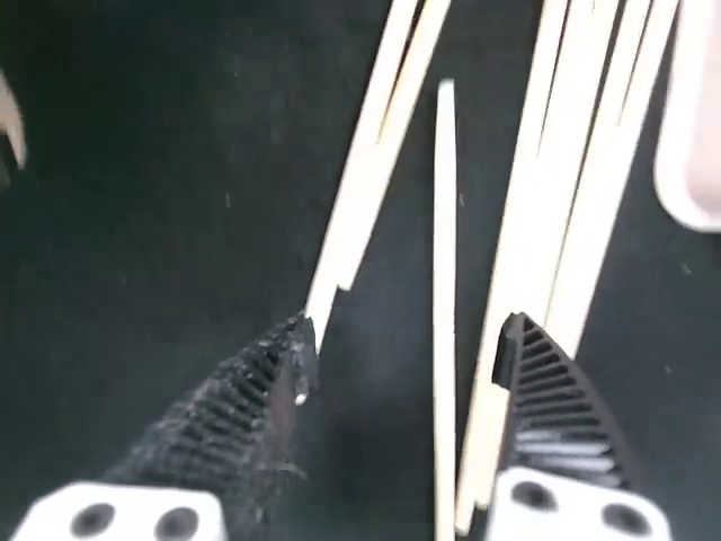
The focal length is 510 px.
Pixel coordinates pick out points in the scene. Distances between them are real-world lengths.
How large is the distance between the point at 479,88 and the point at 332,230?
0.180ft

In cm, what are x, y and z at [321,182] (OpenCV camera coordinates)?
(-0.9, -2.2, 13.9)

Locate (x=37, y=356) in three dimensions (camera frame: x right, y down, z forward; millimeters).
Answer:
(-87, 26, 142)

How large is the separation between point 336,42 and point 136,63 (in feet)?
0.17

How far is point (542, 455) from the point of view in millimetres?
83

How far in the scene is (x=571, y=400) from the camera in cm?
9.4

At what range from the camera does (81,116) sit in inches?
5.13

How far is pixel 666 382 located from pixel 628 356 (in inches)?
0.66

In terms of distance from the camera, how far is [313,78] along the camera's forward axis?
0.13 meters

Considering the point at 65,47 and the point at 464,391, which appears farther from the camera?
the point at 464,391

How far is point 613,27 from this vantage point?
0.453 ft

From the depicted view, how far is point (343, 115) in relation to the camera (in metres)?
0.14

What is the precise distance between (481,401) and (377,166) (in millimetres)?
78

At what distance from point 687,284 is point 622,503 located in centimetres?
10.9

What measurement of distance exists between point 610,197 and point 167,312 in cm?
13.0

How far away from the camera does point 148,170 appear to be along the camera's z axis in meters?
0.13

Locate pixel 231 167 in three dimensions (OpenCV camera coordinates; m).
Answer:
(-0.033, -0.025, 0.136)

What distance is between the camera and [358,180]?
0.14 m

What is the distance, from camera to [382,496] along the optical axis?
0.16 m
